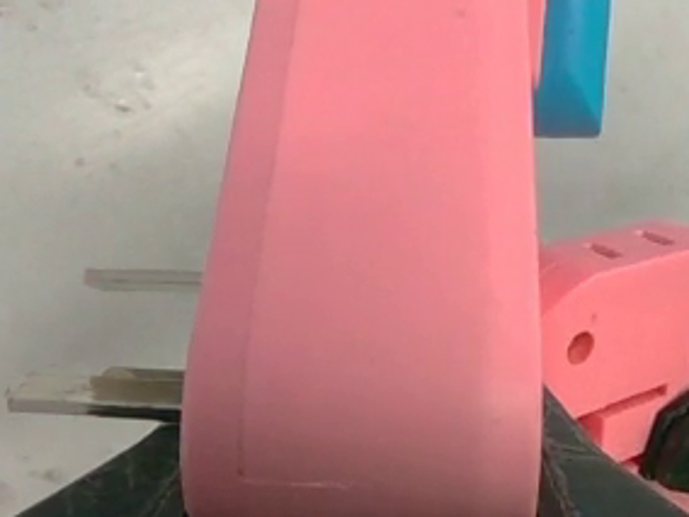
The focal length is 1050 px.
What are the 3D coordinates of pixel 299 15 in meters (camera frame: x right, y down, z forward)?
(-0.005, -0.026, 0.115)

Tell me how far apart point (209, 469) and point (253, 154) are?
0.102 feet

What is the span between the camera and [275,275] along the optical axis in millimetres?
98

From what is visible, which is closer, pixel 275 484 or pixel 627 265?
pixel 275 484

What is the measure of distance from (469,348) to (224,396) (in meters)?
0.022

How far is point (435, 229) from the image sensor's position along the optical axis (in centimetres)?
10.0

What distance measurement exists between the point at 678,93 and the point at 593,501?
1.474 ft

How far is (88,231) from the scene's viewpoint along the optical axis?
1.075 feet

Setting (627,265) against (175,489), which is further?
(627,265)

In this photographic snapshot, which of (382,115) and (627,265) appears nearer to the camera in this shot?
(382,115)

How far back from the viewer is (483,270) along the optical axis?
98mm

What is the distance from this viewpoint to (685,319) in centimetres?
18.1

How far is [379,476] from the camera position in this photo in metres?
0.093

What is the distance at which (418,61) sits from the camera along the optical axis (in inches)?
4.34

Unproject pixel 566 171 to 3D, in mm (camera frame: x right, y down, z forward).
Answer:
(97, -38, 451)

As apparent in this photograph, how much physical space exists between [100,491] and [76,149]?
0.247 meters

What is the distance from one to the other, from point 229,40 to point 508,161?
0.278 m

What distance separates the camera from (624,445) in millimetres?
181

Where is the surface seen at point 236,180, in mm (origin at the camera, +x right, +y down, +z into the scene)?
(-10, -8, 104)

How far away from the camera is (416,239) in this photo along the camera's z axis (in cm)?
10.0
